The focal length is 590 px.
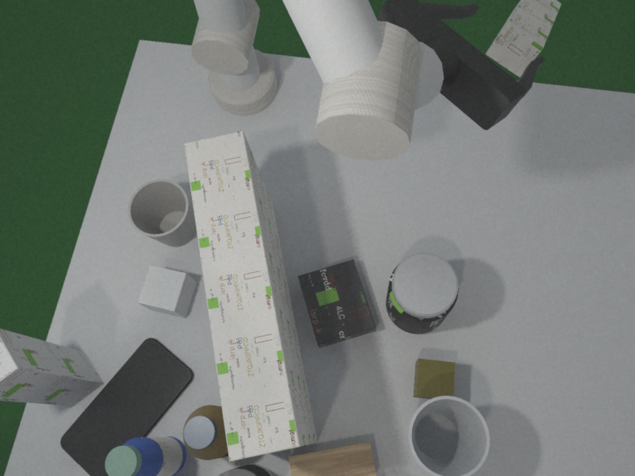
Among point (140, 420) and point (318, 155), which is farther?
point (318, 155)

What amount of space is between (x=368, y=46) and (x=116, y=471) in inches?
17.10

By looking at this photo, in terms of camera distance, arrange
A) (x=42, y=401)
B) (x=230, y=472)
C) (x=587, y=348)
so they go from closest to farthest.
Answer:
(x=230, y=472) → (x=42, y=401) → (x=587, y=348)

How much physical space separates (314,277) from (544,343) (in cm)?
27.8

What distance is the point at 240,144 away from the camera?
568 millimetres

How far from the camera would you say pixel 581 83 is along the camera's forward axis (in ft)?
5.187

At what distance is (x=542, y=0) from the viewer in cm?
70.1

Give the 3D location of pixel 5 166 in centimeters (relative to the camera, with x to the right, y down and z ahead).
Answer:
(-86.2, -19.7, 163.1)

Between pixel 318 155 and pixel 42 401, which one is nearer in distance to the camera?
pixel 42 401

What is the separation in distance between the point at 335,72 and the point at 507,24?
11.22 inches

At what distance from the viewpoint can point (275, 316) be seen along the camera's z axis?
0.514 metres

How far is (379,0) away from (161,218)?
1222 millimetres

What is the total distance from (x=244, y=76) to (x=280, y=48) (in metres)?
0.993

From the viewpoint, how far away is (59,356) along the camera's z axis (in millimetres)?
639

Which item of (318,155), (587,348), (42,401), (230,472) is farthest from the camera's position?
(318,155)

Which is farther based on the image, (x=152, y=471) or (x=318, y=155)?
(x=318, y=155)

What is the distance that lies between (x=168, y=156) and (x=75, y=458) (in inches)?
15.31

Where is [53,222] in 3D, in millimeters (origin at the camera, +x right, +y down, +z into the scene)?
(-702, -41, 1568)

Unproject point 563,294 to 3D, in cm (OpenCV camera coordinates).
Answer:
(29.2, 6.7, 70.0)

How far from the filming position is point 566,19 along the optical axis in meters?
1.646

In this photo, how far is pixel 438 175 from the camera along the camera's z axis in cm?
75.8

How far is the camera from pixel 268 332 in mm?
510

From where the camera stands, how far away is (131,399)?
2.267 feet
